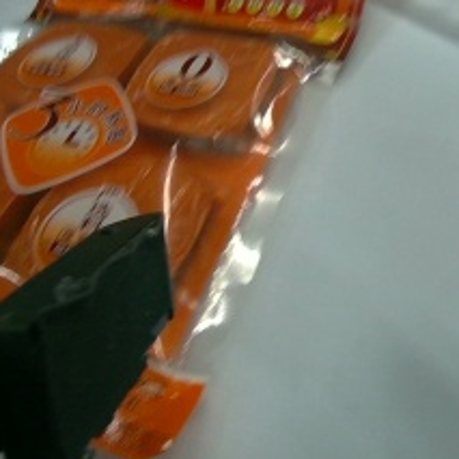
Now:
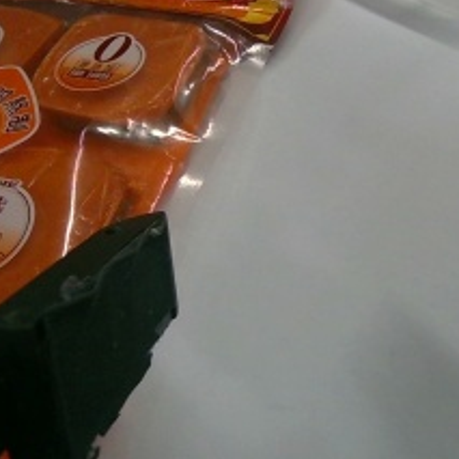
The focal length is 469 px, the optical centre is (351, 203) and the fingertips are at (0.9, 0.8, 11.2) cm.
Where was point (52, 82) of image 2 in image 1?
[144, 97]
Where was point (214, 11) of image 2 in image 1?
[284, 31]
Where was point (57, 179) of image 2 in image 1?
[152, 188]
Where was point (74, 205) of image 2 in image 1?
[168, 213]
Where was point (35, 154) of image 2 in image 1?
[133, 164]
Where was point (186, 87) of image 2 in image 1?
[263, 103]
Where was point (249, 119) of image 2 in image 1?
[319, 135]
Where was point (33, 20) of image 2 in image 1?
[122, 37]
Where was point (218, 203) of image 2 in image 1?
[292, 213]
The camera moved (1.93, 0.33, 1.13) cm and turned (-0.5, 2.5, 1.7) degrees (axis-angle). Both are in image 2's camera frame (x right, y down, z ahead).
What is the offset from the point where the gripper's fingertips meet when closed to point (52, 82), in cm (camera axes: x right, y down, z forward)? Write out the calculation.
Match in image 1: (144, 97)
Lens distortion: small
Corrected for the turn = (144, 97) rotated by (0.5, -2.5, -1.7) degrees = (115, 97)
Disparity in x = 115 - 52 = 63 px
Pixels from centre = 115 - 351 = -236 px
Depth = (focal length * move right - pixels from centre * move ahead) / disparity = (469 * 1.93 - (-236) * 1.13) / 63 = (905.17 - (-266.68)) / 63 = 1171.85 / 63 = 18.6 cm
Right of the camera = (x - centre x) * depth / focal length = (52 - 351) * 18.6 / 469 = -11.9 cm
Down from the camera = (y - centre y) * depth / focal length = (82 - 203) * 18.6 / 469 = -4.8 cm
Offset = (right, down, depth) - fingertips = (-11.9, -4.8, 18.6) - (0.9, 0.8, 11.2) = (-12.8, -5.6, 7.4) cm
Would closing now pinch that exact spot? no
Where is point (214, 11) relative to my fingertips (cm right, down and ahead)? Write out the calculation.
Match in image 1: (284, 31)
Lens distortion: small
Corrected for the turn = (284, 31) rotated by (0.5, -2.5, -1.7) degrees = (258, 27)
Disparity in x = 258 - 214 = 44 px
Pixels from centre = 258 - 351 = -93 px
Depth = (focal length * move right - pixels from centre * move ahead) / disparity = (469 * 1.93 - (-93) * 1.13) / 44 = (905.17 - (-105.09)) / 44 = 1010.26 / 44 = 23.0 cm
Right of the camera = (x - centre x) * depth / focal length = (214 - 351) * 23.0 / 469 = -6.7 cm
Down from the camera = (y - centre y) * depth / focal length = (11 - 203) * 23.0 / 469 = -9.4 cm
Offset = (right, down, depth) - fingertips = (-6.7, -9.4, 23.0) - (0.9, 0.8, 11.2) = (-7.6, -10.2, 11.8) cm
Would closing now pinch that exact spot? no
